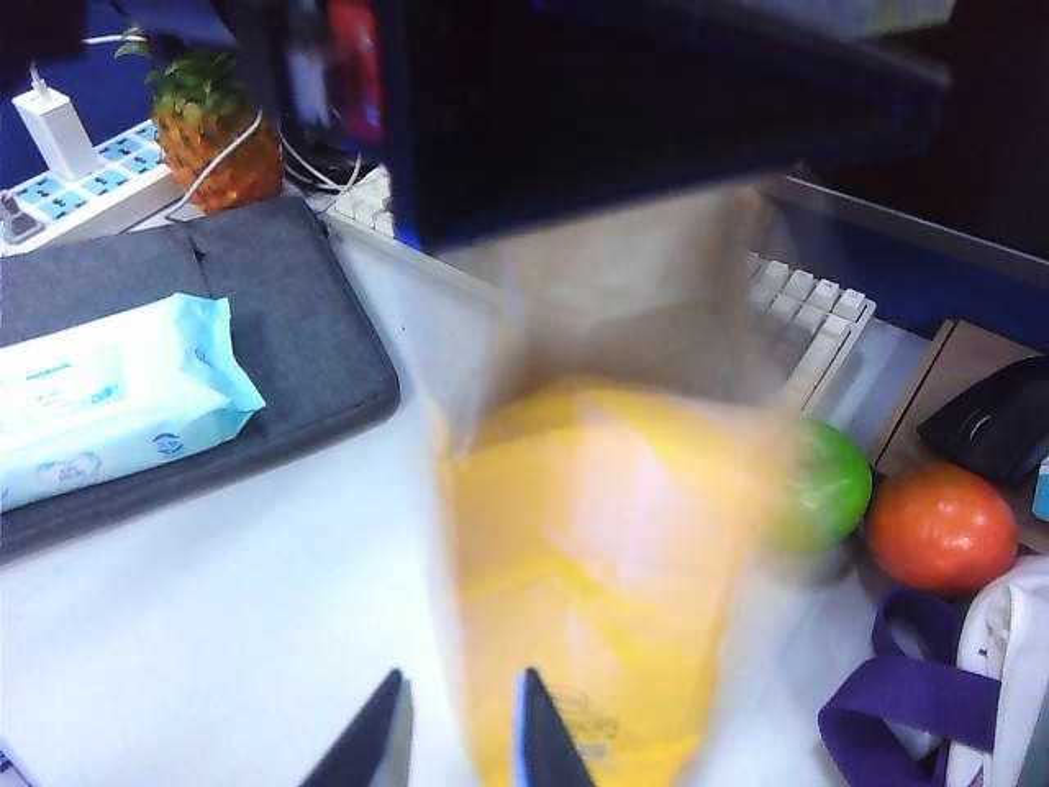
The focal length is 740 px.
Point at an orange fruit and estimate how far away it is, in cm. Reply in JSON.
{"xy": [943, 523], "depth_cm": 40.2}
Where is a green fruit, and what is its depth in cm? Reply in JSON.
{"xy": [826, 482], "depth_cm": 42.9}
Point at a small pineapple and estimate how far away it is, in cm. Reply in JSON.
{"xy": [204, 109], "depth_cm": 61.8}
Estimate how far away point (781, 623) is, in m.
0.442
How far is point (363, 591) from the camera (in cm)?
45.8
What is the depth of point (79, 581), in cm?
46.4
